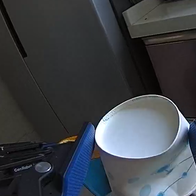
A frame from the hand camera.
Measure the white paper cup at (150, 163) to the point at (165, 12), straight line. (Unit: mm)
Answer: About 589 millimeters.
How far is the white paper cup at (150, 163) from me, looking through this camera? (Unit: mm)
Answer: About 110 millimeters.
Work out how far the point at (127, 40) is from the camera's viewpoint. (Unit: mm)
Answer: About 641 millimeters.
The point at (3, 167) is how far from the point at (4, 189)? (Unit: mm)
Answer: About 140 millimeters.
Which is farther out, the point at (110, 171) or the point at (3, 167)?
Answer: The point at (3, 167).
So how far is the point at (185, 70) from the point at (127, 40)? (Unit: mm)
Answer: About 201 millimeters.
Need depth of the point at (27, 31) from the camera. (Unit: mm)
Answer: About 794 millimeters.
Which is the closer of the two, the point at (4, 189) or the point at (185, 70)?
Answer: The point at (4, 189).
